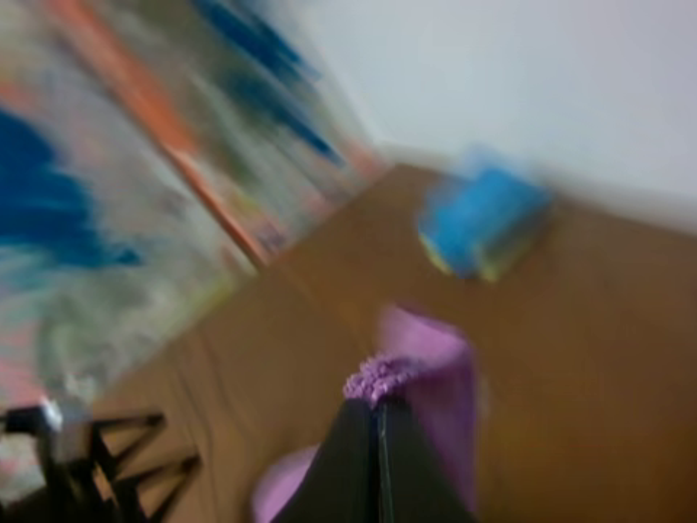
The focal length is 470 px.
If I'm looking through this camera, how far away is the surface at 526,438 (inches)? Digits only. 16.4
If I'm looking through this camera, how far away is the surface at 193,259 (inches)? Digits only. 44.6
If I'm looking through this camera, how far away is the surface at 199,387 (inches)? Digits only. 29.8
